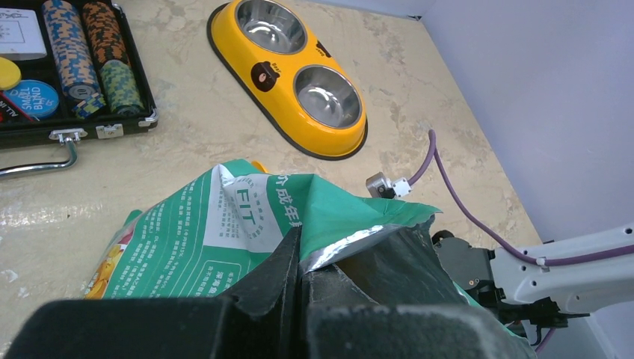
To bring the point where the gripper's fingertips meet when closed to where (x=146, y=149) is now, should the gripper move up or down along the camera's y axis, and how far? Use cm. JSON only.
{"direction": "up", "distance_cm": 7.0}

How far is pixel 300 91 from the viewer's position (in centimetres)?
58.7

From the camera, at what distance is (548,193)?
76.1 cm

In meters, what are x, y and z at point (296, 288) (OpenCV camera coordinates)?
(-0.007, 0.028, 0.086)

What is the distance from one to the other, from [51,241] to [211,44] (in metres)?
0.390

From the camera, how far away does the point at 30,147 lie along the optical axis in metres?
0.379

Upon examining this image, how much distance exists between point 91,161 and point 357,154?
0.418 metres

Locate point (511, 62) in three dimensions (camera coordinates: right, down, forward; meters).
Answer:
(0.469, -0.297, 0.790)

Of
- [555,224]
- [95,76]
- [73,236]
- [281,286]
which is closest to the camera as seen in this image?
[281,286]

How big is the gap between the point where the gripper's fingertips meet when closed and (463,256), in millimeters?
267

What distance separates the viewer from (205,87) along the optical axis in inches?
20.67

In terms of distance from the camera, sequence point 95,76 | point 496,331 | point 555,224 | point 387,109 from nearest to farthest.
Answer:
1. point 496,331
2. point 95,76
3. point 387,109
4. point 555,224

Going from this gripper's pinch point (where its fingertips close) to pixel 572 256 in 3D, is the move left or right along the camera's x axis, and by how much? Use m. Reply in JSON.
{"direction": "right", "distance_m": 0.266}

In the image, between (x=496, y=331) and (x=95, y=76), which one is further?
(x=95, y=76)

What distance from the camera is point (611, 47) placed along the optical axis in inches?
24.92

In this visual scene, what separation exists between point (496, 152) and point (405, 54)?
35.4 cm

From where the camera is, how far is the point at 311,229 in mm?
127

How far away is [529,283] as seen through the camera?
1.146 feet

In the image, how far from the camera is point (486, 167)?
791 mm

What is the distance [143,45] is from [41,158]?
9.15 inches

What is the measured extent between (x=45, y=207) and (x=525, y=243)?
0.875 m

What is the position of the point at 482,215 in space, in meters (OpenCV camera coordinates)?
(0.356, 0.074, 0.709)

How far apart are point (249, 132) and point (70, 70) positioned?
24.0 cm

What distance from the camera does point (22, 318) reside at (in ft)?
1.046

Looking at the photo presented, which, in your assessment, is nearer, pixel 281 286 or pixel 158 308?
pixel 158 308

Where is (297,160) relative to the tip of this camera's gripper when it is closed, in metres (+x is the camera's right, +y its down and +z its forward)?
(-0.033, -0.061, 0.398)

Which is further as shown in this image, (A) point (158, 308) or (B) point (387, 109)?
(B) point (387, 109)
